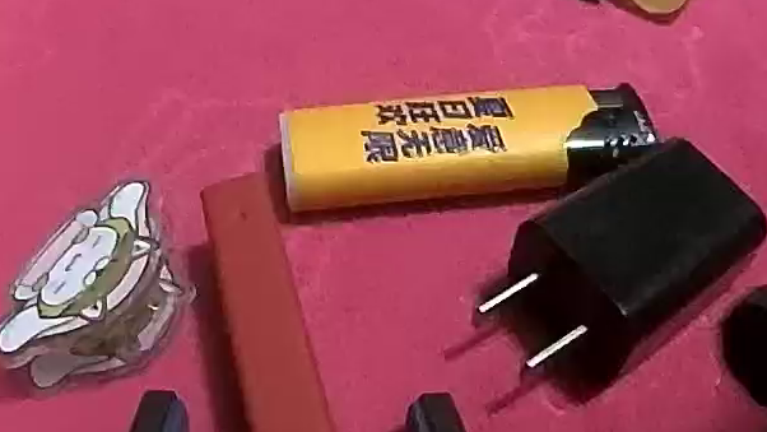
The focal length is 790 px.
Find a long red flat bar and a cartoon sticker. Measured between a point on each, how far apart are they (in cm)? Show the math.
Long red flat bar: pixel (284, 393), depth ≈ 11.7 cm
Cartoon sticker: pixel (93, 282), depth ≈ 13.2 cm
Gap across the image ≈ 3.7 cm
Depth gap = 13.2 - 11.7 = 1.5 cm
Distance = √(gap across the image² + depth gap²) = √(3.7² + 1.5²) = 4.0 cm
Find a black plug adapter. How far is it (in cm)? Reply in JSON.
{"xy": [635, 264], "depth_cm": 12.2}
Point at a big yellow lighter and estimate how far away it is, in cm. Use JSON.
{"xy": [449, 149], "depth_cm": 15.1}
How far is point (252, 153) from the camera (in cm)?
16.9
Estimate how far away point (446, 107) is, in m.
0.16
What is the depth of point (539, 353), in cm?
12.7
